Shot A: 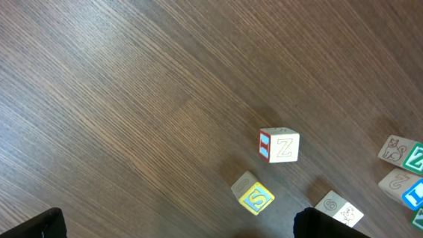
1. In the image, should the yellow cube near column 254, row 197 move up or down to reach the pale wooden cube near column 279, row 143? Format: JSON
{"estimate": "up"}
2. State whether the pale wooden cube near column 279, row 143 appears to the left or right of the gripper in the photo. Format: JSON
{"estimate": "right"}
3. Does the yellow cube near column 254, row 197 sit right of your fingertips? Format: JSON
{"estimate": true}
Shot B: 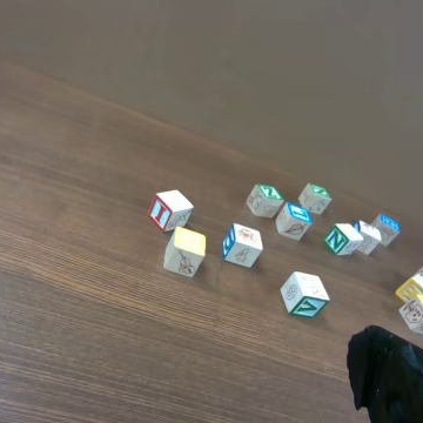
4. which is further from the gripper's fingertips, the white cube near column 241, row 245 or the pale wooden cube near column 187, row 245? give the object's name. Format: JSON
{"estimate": "white cube"}
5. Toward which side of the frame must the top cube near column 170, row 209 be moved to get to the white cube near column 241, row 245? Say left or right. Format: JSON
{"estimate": "right"}
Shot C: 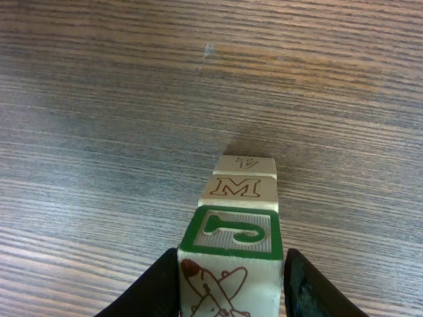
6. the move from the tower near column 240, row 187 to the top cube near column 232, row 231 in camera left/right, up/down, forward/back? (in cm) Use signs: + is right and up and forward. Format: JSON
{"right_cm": -0.3, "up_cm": -1.1, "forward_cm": -2.8}
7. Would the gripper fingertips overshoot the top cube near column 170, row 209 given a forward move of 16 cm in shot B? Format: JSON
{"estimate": false}
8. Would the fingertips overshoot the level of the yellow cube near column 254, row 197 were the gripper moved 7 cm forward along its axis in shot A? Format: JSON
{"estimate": false}
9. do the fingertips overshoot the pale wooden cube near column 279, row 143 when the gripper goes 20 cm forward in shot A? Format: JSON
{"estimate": true}
